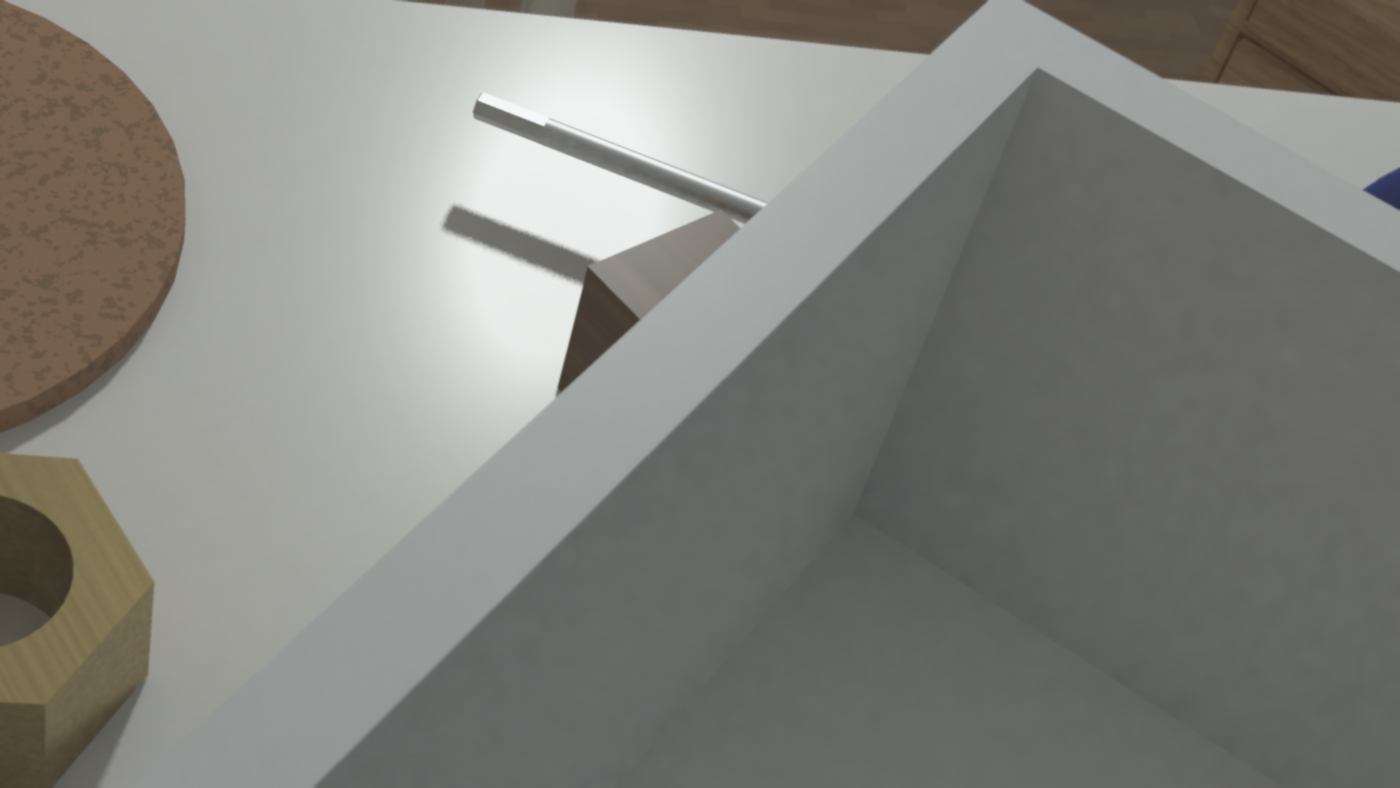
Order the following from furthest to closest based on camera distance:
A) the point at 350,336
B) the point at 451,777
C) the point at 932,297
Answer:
the point at 350,336 → the point at 932,297 → the point at 451,777

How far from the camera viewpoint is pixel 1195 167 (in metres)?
0.225

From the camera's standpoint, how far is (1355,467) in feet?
0.768

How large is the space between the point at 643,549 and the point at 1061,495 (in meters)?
0.078

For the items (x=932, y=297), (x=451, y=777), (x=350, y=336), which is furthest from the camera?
(x=350, y=336)

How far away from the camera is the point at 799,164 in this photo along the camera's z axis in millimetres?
329

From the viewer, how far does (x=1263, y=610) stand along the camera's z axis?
0.252 metres

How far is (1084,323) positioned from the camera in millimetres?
244

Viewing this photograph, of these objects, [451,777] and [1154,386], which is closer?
[451,777]

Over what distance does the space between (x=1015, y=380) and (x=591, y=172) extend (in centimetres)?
8.8

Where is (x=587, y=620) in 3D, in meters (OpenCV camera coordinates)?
(-0.010, 0.020, 0.193)

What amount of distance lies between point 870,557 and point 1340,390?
6.7cm

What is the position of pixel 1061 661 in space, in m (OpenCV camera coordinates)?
(0.044, 0.032, 0.271)

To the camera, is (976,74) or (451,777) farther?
(976,74)

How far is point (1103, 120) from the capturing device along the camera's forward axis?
0.228 metres

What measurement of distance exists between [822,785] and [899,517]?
4.0cm

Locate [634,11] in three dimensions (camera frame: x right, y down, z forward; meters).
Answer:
(-0.055, -0.321, 1.874)

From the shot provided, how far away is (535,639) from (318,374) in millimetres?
107

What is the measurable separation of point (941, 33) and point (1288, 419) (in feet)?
5.736

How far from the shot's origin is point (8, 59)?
0.989 feet

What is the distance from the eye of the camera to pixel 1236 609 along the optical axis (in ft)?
0.833

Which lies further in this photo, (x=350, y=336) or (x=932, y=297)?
(x=350, y=336)

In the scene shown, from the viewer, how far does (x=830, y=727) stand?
256mm
